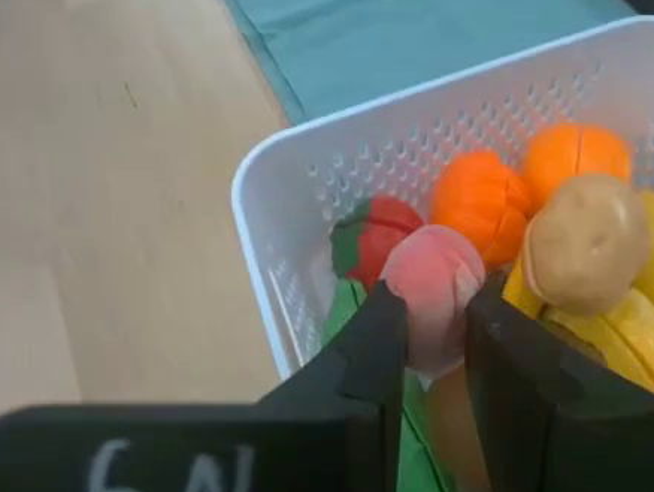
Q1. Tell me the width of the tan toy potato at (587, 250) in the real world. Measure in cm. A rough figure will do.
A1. 4 cm

